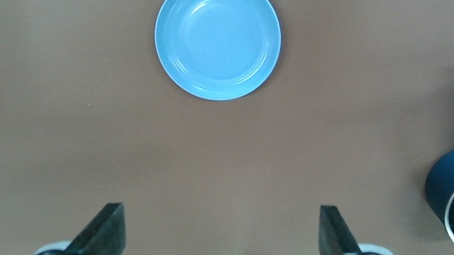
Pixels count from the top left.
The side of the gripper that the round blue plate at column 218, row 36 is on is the left.
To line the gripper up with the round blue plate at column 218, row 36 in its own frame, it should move 0.031m left and 0.107m up.
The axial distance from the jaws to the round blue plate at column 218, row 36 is 0.392m.
